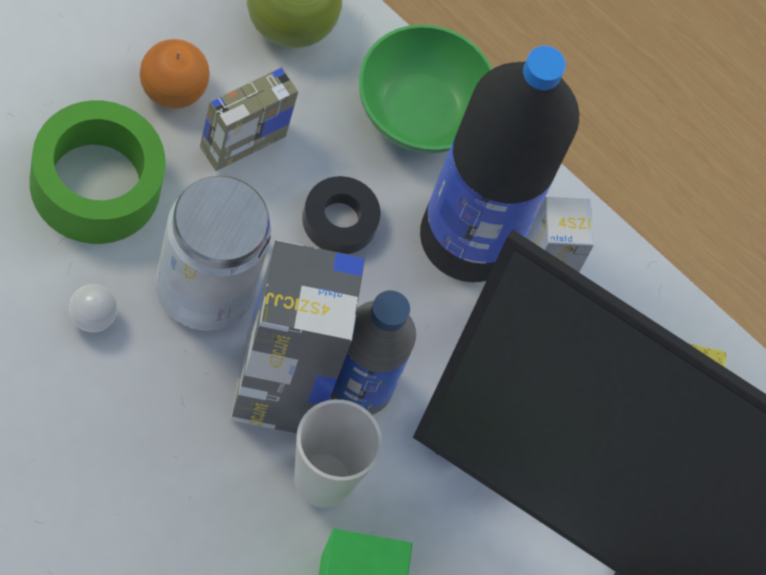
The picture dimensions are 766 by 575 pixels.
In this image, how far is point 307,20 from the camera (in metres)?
2.395

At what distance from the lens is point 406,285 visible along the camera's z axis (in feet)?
7.796

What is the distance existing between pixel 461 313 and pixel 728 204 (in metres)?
1.124

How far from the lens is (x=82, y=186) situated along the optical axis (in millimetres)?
2365

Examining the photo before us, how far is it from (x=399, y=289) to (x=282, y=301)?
0.264m

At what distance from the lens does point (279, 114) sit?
236.2cm

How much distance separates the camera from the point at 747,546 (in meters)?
2.046

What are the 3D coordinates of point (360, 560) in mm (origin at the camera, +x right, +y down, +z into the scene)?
(-17, 215, 2196)

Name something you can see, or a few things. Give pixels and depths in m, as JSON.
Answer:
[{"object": "box", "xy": [297, 335], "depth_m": 2.127}, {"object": "cup", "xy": [334, 451], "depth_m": 2.289}]

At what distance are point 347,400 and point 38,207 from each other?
327mm

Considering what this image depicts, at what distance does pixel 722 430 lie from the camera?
6.336 ft

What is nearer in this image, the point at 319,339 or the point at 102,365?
the point at 319,339

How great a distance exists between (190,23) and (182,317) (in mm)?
292

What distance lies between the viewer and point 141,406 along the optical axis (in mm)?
2292

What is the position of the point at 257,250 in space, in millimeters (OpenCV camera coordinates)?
(-100, -30, 2220)

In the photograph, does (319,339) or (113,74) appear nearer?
(319,339)

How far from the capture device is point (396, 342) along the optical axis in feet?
7.242

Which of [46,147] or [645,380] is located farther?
[46,147]
